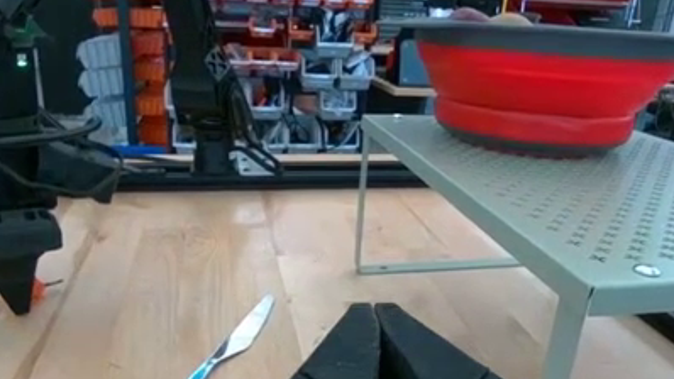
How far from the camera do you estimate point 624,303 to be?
0.645ft

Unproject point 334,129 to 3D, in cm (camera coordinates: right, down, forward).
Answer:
(-1.4, -27.5, 255.6)

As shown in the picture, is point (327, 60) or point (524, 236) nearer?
point (524, 236)

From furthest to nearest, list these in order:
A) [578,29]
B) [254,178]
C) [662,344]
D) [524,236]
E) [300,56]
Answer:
[300,56] → [254,178] → [662,344] → [578,29] → [524,236]

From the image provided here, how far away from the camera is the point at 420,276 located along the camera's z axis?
0.53m

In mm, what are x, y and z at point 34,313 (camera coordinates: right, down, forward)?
(-245, 101, 424)

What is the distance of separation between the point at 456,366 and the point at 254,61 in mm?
2429

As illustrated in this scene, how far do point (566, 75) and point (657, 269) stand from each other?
6.20 inches

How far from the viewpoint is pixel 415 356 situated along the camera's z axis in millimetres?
78

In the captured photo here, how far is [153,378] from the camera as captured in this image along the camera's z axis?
14.14 inches

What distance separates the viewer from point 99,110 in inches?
112.04

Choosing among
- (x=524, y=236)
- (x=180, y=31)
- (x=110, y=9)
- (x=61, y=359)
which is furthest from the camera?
(x=110, y=9)

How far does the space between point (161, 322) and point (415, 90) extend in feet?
6.98

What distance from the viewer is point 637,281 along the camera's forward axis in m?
0.20

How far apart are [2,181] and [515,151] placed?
35.3 cm

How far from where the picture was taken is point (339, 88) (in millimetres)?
2445

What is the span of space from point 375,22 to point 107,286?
2.23 meters

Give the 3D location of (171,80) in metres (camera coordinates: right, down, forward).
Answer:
(-0.201, -0.132, 0.666)

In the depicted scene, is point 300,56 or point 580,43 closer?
point 580,43

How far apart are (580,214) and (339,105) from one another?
225.2 centimetres

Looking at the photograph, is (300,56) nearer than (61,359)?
No

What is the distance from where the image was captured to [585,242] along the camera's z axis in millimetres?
232

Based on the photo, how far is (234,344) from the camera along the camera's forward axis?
0.40 m
